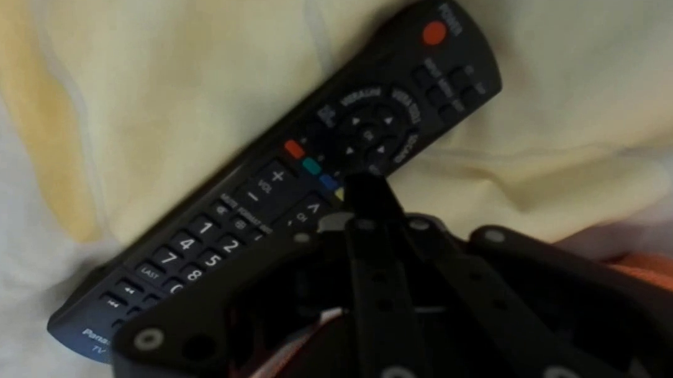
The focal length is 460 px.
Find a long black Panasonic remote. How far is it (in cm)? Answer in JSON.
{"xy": [417, 81], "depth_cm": 16.0}
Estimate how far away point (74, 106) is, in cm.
15.7
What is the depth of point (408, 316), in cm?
8.5
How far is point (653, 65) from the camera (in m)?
0.189
